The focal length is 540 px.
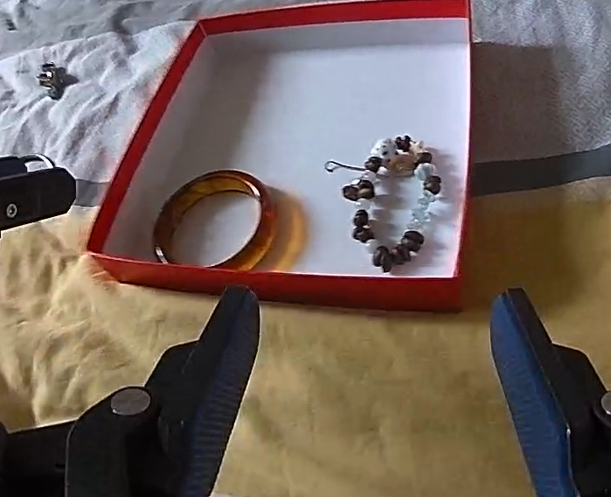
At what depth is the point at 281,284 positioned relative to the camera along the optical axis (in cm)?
25.2

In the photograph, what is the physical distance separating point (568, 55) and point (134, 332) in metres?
0.320

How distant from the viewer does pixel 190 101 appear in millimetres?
377

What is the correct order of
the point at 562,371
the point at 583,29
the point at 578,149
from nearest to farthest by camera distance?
the point at 562,371
the point at 578,149
the point at 583,29

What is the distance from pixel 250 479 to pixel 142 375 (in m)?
0.082

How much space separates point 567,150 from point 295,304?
0.568 ft

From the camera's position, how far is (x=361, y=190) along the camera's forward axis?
292 mm

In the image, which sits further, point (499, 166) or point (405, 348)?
point (499, 166)

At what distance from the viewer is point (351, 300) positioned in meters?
0.249

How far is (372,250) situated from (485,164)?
0.267 feet

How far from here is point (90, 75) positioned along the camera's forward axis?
45.1cm

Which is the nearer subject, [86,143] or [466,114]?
[466,114]

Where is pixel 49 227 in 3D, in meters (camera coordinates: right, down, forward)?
(-0.182, -0.009, 0.353)

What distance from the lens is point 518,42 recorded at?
33.1cm

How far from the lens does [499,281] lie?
247mm

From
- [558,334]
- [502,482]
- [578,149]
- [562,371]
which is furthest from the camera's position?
[578,149]

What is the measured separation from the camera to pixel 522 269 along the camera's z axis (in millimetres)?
248

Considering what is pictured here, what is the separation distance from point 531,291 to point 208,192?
0.651ft

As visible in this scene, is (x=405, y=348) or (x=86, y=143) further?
(x=86, y=143)

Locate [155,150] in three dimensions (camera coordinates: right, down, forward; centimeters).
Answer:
(-10.0, -6.2, 34.3)

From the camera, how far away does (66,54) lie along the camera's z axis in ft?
1.579

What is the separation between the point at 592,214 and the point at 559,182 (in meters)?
0.027

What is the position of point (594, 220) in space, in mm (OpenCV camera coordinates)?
(147, -11, 248)
